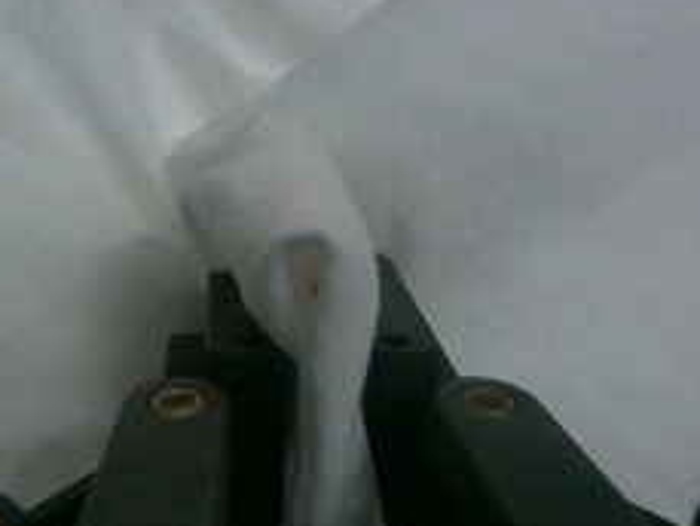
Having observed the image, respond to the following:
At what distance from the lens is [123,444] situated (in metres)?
0.063

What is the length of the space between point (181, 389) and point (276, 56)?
0.107 meters

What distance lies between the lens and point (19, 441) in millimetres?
97

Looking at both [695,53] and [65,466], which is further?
[695,53]

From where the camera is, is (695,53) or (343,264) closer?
(343,264)

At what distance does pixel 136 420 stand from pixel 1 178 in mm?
75

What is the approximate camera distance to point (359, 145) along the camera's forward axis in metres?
0.131

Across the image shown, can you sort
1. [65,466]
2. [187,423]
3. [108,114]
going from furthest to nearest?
[108,114] → [65,466] → [187,423]

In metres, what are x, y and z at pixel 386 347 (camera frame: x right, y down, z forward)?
(0.004, 0.010, 0.080)

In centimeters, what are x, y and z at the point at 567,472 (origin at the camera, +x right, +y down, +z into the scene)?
(2.0, 1.9, 6.5)

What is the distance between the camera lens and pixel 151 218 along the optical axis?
0.122 metres

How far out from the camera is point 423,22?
5.92 inches

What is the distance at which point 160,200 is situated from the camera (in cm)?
12.4

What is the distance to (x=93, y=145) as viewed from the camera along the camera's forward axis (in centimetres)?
12.6

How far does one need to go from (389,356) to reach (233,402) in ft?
0.062

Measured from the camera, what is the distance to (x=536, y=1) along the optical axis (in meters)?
0.158

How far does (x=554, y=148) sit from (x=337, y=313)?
0.083 metres

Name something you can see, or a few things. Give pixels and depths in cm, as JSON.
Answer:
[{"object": "white garment", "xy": [304, 261], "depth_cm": 8.6}]
